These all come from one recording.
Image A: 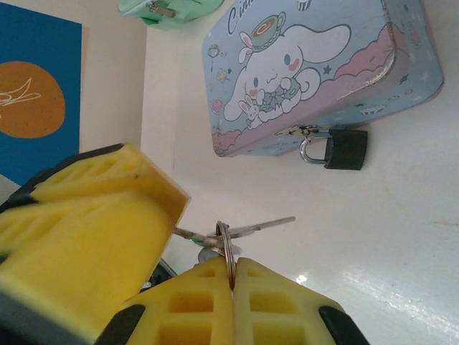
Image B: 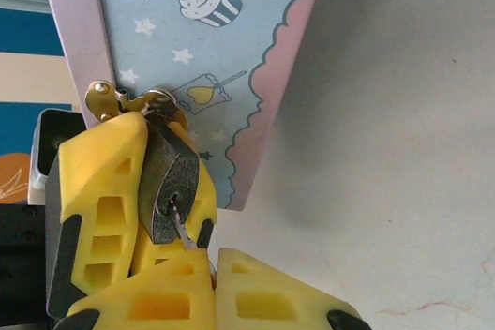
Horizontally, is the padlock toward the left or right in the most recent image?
Left
